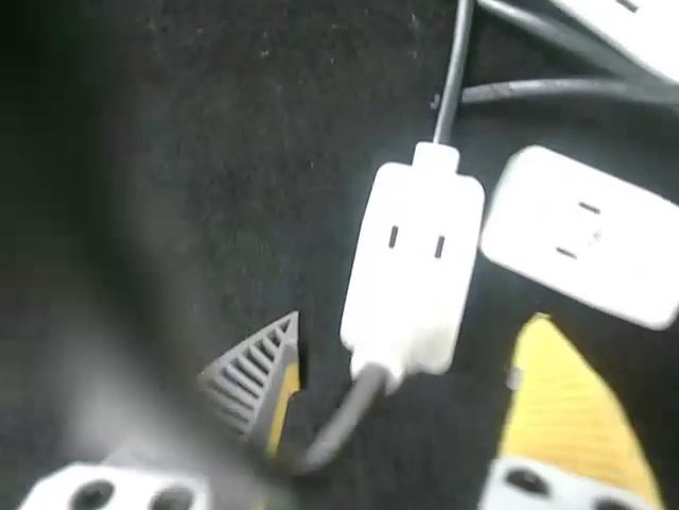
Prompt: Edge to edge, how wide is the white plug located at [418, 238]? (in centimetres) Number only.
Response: 2.8

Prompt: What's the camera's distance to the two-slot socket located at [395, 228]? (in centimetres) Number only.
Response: 11.9

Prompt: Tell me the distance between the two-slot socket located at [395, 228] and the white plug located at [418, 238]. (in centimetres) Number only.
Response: 0.6

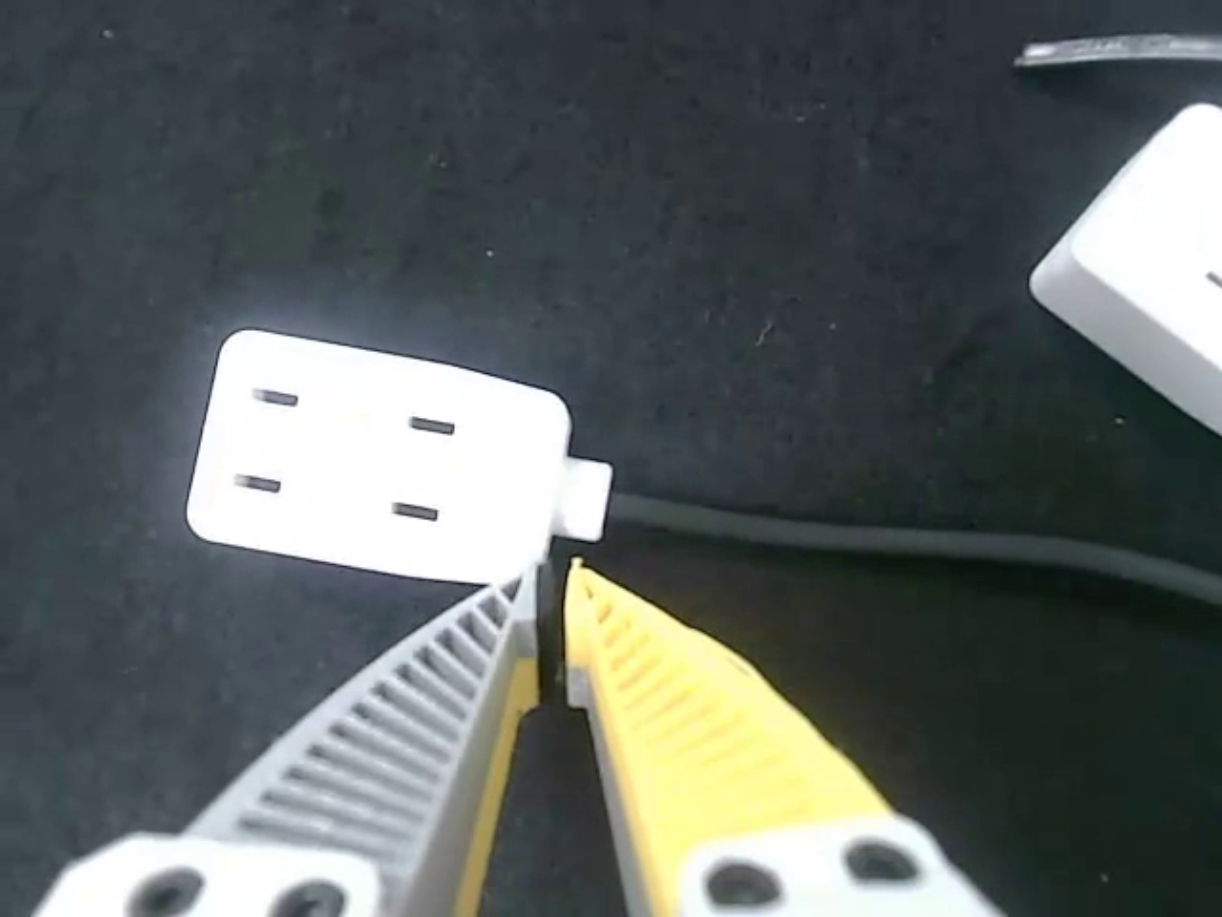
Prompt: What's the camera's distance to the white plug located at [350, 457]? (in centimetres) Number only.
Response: 12.3

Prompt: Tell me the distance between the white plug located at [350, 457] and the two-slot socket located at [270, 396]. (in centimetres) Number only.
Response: 1.5

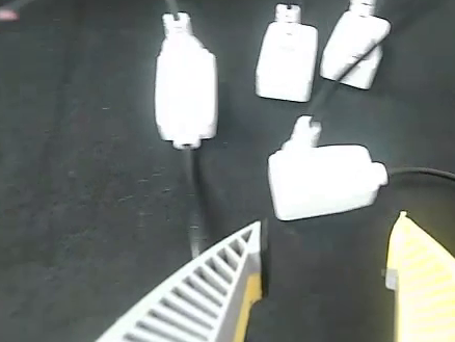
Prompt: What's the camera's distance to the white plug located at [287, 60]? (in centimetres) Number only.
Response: 25.8

